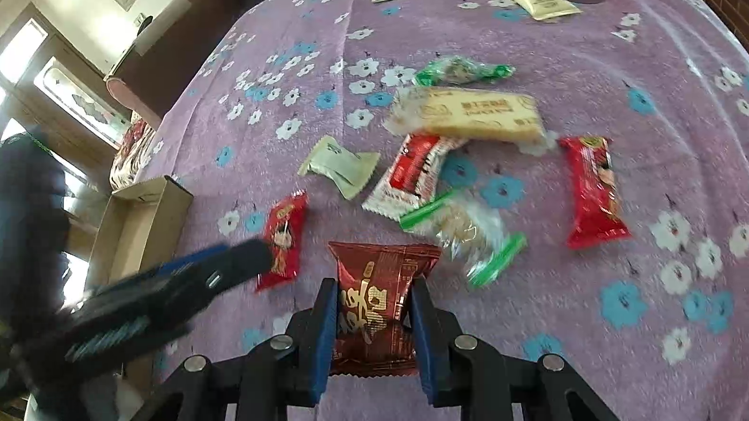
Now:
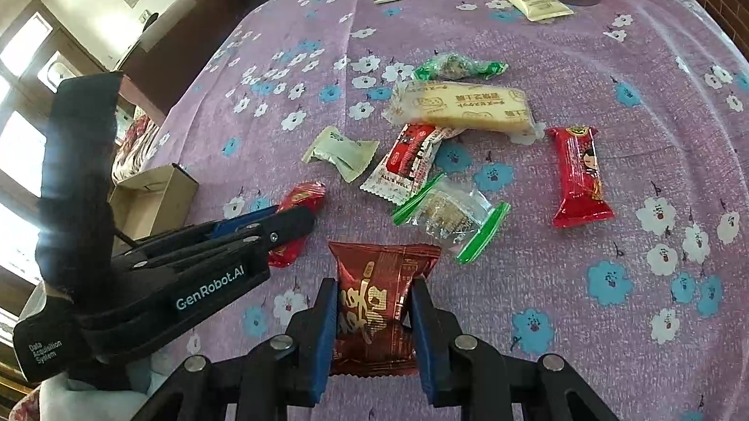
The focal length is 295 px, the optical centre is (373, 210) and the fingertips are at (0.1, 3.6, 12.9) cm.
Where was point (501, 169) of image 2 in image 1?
[510, 183]
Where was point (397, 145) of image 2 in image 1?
[400, 159]
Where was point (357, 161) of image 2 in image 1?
[356, 176]
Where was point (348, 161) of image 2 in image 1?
[347, 176]
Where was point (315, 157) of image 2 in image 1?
[311, 170]
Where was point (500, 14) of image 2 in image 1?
[503, 12]
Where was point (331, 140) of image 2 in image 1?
[329, 152]
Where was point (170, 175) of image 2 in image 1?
[163, 187]
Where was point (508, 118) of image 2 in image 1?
[517, 127]
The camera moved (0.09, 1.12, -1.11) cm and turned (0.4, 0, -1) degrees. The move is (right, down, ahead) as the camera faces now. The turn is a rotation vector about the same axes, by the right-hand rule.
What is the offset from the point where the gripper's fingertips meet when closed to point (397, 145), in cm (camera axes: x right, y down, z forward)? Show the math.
Same point in image 1: (400, 159)
Lens distortion: small
With the camera's turn undone = (400, 159) rotated by (-0.4, 0, 1) degrees = (401, 162)
Disparity in y = 162 - 145 = 17 px
Pixels from centre = 162 - 210 = -48 px
Depth = (focal length × move down - pixels from centre × move ahead) / disparity = (295 × 1.12 - (-48) × (-1.11)) / 17 = (330.4 - 53.28) / 17 = 277.12 / 17 = 16.3 cm
Right of the camera = (x - centre x) × depth / focal length = (397 - 373) × 16.3 / 295 = 1.3 cm
Down from the camera = (y - centre y) × depth / focal length = (145 - 210) × 16.3 / 295 = -3.6 cm
Offset = (right, down, depth) - fingertips = (1.3, -3.6, 16.3) - (0.1, 3.6, 12.9) = (1.2, -7.2, 3.4) cm
If I closed now, would that point be between the fingertips? no
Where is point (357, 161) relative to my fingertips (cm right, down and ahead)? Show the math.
Same point in image 1: (356, 176)
Lens distortion: small
With the camera's turn undone = (356, 176) rotated by (-0.4, 0, 1) degrees = (357, 178)
Disparity in y = 178 - 161 = 17 px
Pixels from centre = 178 - 210 = -32 px
Depth = (focal length × move down - pixels from centre × move ahead) / disparity = (295 × 1.12 - (-32) × (-1.11)) / 17 = (330.4 - 35.52) / 17 = 294.88 / 17 = 17.3 cm
Right of the camera = (x - centre x) × depth / focal length = (357 - 373) × 17.3 / 295 = -0.9 cm
Down from the camera = (y - centre y) × depth / focal length = (161 - 210) × 17.3 / 295 = -2.9 cm
Offset = (right, down, depth) - fingertips = (-0.9, -2.9, 17.3) - (0.1, 3.6, 12.9) = (-1.0, -6.5, 4.4) cm
If I closed now, would that point be between the fingertips? no
